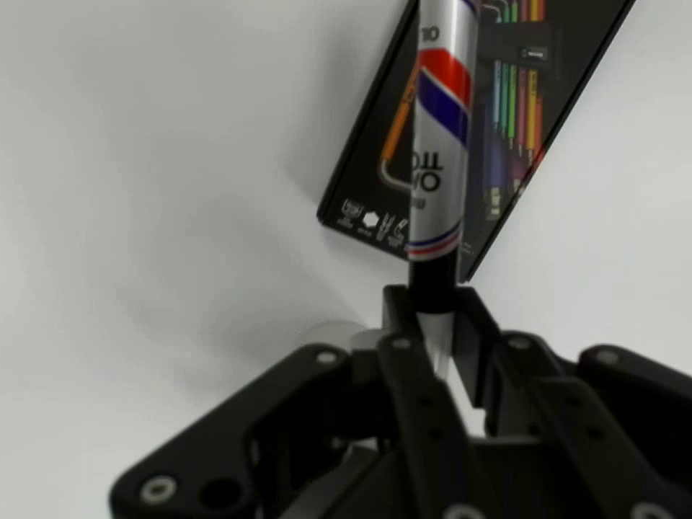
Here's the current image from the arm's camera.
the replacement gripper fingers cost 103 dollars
Input: Can you tell how far the point at 133,348 is from the camera? Use a full sentence.
Output: The point at 133,348 has a depth from the camera of 0.356 metres.
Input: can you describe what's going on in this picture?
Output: a black gripper is holding a marker with red and blue stripes over a white surface. behind it lies a black box with pictures of colorful hex keys on it.
Input: depth from camera for the point at 196,169
Use a full sentence.
Output: Looking through the camera, the point at 196,169 is about 0.311 metres away.
Input: Compared with the point at 473,352, is the point at 248,25 closer to the camera? Answer yes or no.
Output: No.
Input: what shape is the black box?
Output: a flat rectangle
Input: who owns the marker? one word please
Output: unknown
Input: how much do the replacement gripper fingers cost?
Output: 103 dollars
Input: Give me the range from the camera to the marker seen at 440,144. Use a full sentence.
Output: Looking through the camera, the marker seen at 440,144 is about 0.143 metres away.
